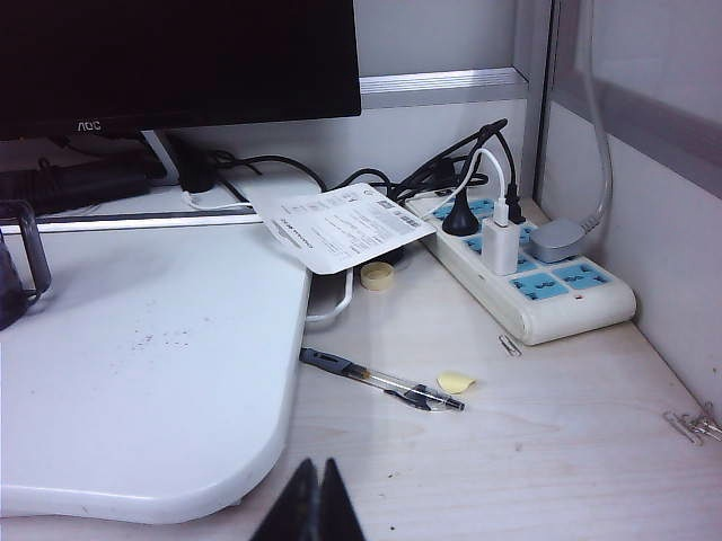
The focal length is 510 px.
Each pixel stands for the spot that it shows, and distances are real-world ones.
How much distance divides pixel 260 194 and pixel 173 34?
177 mm

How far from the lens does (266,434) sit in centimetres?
26.0

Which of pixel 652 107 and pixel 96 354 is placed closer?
pixel 96 354

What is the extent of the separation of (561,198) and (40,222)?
0.55 meters

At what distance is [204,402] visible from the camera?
28.2 cm

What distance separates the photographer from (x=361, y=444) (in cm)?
32.3

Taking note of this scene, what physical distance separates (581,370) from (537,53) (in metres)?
0.38

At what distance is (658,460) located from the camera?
0.30 m

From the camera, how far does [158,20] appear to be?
466 millimetres

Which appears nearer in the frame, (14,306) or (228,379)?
(228,379)

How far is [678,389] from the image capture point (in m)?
0.35

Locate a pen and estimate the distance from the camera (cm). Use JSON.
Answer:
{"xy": [378, 379], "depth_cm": 37.6}

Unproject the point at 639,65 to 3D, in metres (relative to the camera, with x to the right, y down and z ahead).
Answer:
(0.210, -0.157, 0.398)

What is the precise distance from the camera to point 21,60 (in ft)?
1.59

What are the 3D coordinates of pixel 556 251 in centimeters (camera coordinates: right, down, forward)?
(16.0, -1.4, 43.6)

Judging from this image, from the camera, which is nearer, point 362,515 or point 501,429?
point 362,515

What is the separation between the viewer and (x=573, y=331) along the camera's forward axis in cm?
39.9

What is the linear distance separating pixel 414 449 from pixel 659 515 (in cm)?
13.5
